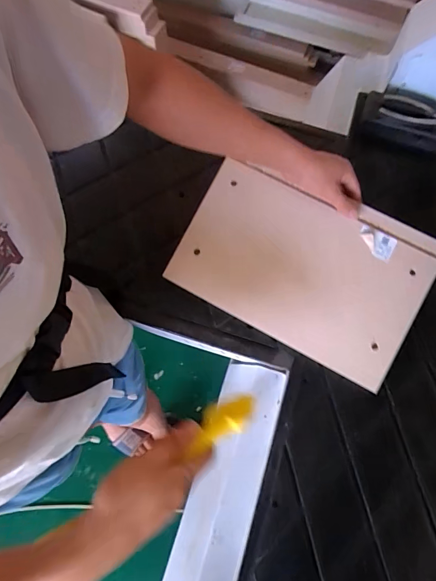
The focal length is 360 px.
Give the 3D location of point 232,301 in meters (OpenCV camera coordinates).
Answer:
(0.025, 0.017, 0.610)

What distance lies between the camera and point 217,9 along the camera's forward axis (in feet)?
4.765

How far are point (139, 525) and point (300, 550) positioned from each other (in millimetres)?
324

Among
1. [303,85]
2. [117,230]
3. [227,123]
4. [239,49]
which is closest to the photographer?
[227,123]

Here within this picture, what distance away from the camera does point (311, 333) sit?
0.589 m

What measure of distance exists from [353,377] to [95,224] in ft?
1.724

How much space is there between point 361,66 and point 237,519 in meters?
1.003

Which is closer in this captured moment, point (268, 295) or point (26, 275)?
point (26, 275)

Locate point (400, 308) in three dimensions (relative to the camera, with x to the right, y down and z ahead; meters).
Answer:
(0.291, 0.027, 0.568)

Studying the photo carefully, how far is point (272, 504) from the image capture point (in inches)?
21.22

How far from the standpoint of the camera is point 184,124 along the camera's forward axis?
1.497ft

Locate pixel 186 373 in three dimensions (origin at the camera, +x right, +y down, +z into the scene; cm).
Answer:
(-11.7, 31.2, 140.6)

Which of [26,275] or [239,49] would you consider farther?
[239,49]

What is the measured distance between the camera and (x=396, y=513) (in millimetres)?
532

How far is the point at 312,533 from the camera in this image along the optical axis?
54.4 centimetres

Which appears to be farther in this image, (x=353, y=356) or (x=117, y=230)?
(x=117, y=230)

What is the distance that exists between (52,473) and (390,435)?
53.3cm

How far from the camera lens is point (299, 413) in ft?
1.909

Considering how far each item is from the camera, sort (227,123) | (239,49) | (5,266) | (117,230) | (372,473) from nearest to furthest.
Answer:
(5,266), (227,123), (372,473), (117,230), (239,49)

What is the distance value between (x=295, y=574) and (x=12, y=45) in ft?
2.226

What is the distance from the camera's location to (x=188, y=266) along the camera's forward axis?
61.6cm

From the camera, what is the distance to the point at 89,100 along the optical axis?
1.067ft

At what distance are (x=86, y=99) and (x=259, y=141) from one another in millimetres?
232
